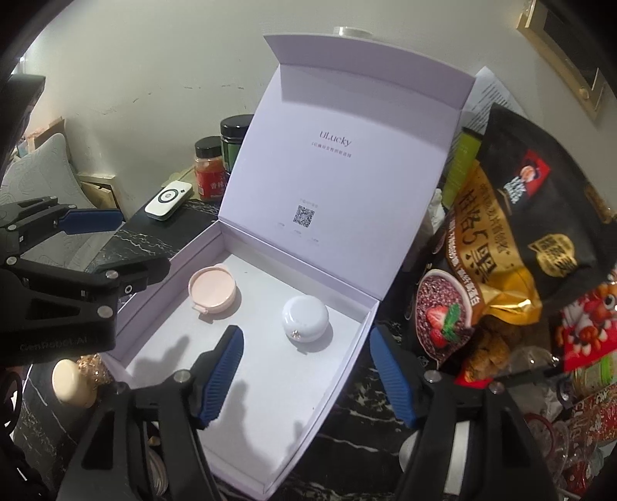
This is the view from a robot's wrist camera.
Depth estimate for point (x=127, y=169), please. 574 millimetres
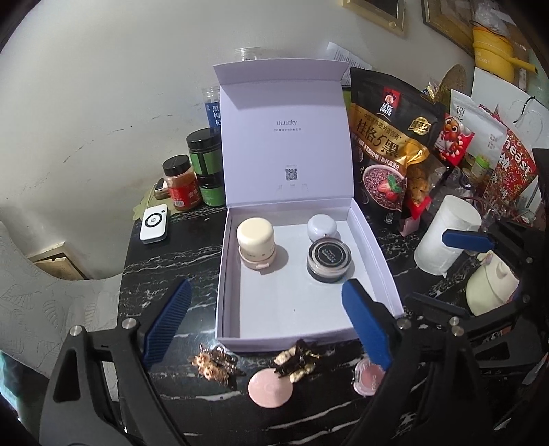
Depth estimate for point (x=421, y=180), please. 304 millimetres
